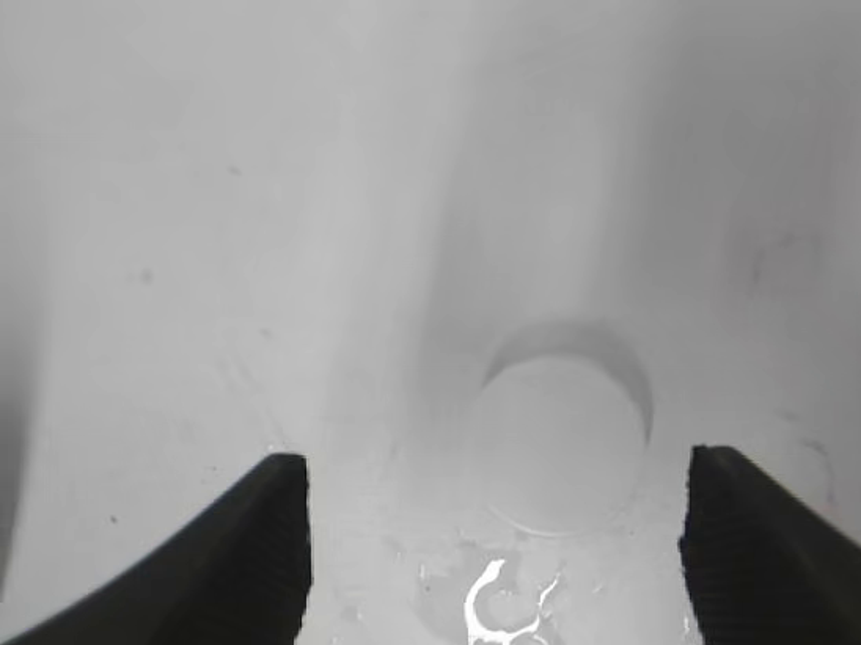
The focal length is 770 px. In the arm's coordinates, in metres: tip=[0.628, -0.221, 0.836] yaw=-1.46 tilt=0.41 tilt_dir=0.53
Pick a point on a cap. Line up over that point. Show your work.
Cap: at (561, 444)
Where the gripper would land: (535, 450)
Error right in the picture ≈ 0.005 m
Error up in the picture ≈ 0.001 m
Picture right, in the arm's axes = (cos(yaw), sin(yaw)) = (cos(-1.46), sin(-1.46)) = (0.111, -0.994)
Picture up, in the arm's axes = (-sin(yaw), cos(yaw)) = (0.994, 0.111)
Move = error right * picture right + error up * picture up = 0.005 * (0.111, -0.994) + 0.001 * (0.994, 0.111) = (0.002, -0.005) m
Goal = tip + move = (0.628, -0.221) + (0.002, -0.005) = (0.630, -0.226) m
Length of the move = sqrt(0.002^2 + (-0.005)^2) = 0.005 m
Lined up before moving (within 0.02 m)? 0.005 < 0.02, so yes
